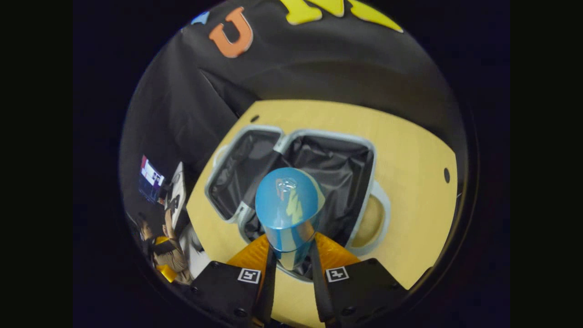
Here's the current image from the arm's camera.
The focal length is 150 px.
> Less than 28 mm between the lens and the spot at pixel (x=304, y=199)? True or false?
False.
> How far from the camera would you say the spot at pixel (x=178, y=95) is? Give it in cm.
Roughly 46.2 cm.
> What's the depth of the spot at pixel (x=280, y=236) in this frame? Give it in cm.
Roughly 7.0 cm.
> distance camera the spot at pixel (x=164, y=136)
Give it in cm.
Roughly 73.5 cm.
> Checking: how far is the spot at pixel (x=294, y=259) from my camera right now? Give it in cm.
Roughly 10.6 cm.
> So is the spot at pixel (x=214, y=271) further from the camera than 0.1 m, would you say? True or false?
False.
